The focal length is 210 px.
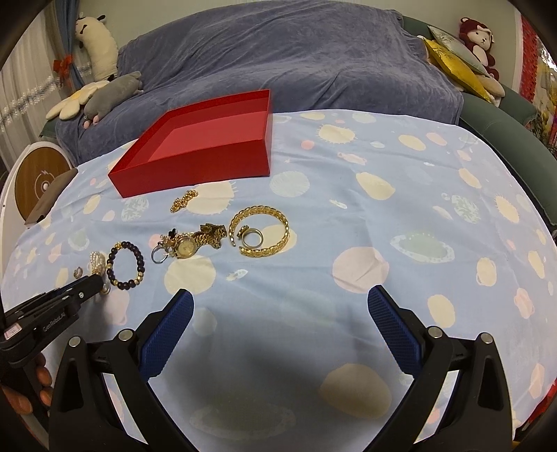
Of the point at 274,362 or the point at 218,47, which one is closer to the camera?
the point at 274,362

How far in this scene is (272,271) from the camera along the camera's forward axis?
175 mm

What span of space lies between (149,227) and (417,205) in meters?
0.312

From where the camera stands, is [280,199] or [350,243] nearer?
[350,243]

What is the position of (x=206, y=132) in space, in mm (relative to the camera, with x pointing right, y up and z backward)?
(-139, 180, -369)

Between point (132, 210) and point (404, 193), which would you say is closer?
point (404, 193)

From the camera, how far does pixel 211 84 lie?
2.350 ft

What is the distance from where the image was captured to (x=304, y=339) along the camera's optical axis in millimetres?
136

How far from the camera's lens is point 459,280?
14.3 centimetres

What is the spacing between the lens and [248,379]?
0.390 ft

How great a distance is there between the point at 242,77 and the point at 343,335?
0.914 meters

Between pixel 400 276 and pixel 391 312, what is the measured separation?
0.302 feet

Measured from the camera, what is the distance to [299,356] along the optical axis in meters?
0.128

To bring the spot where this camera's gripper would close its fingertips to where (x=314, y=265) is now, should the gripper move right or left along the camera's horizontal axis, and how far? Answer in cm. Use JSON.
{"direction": "right", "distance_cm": 2.9}

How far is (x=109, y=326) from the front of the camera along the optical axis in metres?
0.143

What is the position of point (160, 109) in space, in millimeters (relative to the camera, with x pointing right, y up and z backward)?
(-512, 504, -725)

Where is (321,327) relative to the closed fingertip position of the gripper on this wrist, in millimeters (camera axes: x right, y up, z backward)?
(30, -37, -11)

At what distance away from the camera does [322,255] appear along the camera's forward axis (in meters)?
0.181

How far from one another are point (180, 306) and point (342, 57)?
1211mm

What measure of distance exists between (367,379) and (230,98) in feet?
1.580

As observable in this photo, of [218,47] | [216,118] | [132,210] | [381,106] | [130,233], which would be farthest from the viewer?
[218,47]

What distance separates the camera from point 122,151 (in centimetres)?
38.5

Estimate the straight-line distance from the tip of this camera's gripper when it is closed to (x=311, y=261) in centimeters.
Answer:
5.6

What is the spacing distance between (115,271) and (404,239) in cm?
30.6

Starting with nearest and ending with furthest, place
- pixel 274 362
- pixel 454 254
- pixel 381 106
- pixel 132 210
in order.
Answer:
pixel 274 362 < pixel 454 254 < pixel 132 210 < pixel 381 106

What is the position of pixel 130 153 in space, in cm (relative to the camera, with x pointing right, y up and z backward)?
(-25.0, 12.2, -28.4)

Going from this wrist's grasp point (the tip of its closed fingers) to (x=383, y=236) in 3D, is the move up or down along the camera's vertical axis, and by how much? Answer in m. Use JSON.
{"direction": "up", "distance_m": 0.026}
